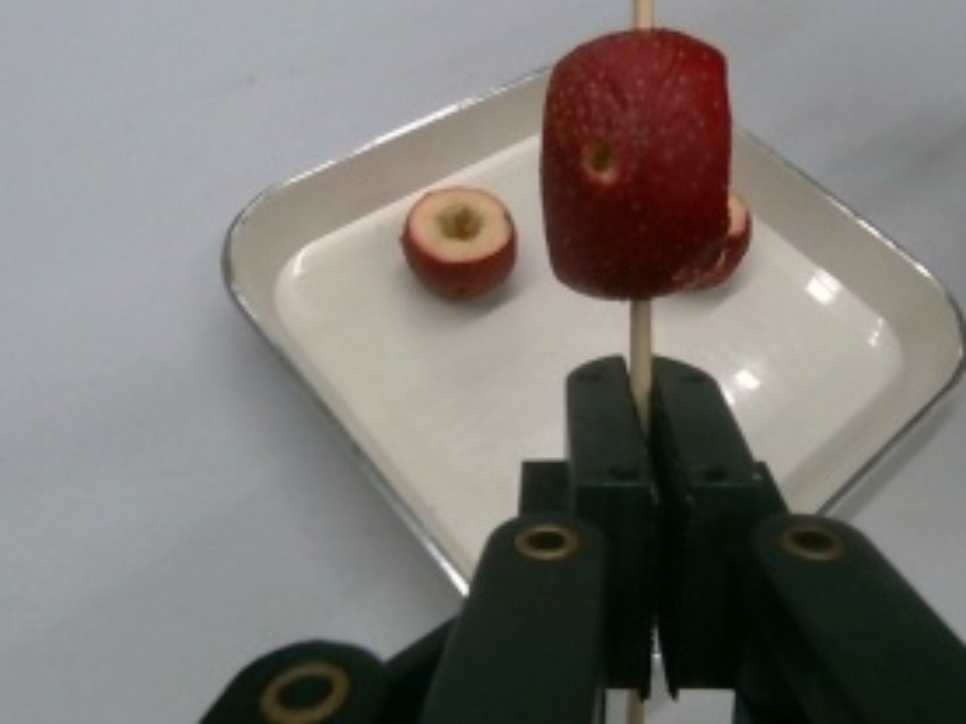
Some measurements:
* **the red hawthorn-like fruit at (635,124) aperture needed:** 0.022 meters
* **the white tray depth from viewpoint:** 0.211 meters
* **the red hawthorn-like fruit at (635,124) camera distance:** 0.083 meters
